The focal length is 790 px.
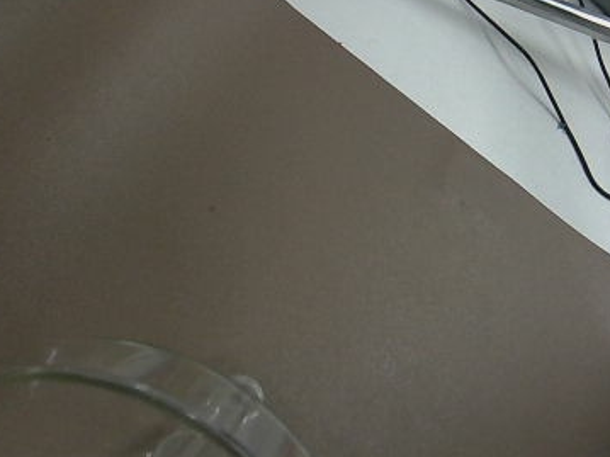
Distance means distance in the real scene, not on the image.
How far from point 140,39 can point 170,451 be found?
155 mm

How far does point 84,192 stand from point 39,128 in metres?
0.028

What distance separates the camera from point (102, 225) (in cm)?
26.9

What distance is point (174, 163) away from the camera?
0.955 feet

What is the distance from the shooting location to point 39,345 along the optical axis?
244 mm

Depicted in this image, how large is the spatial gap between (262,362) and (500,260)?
5.13 inches

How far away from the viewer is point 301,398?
27.8cm

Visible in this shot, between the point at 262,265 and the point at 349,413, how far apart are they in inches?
2.40

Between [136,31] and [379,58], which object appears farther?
[379,58]

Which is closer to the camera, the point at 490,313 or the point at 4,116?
the point at 4,116

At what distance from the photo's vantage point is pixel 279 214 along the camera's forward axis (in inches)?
12.00

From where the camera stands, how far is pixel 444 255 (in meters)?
0.337

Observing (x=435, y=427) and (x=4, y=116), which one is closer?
(x=4, y=116)

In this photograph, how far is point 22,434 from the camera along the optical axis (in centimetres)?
23.1

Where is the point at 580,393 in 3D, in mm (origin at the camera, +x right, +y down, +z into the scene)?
(118, 71, 341)

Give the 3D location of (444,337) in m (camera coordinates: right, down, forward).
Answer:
(0.056, 0.044, 0.319)

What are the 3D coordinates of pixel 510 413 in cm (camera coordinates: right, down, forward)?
(8.2, 7.4, 31.9)

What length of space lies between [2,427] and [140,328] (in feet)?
0.165

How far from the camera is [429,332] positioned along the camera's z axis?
31.7cm

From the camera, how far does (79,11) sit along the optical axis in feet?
0.978

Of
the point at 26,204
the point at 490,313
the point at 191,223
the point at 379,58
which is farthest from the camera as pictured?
the point at 379,58

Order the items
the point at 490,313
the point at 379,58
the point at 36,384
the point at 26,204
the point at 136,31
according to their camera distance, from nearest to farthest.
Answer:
1. the point at 36,384
2. the point at 26,204
3. the point at 136,31
4. the point at 490,313
5. the point at 379,58

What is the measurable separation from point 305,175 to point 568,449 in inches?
6.10
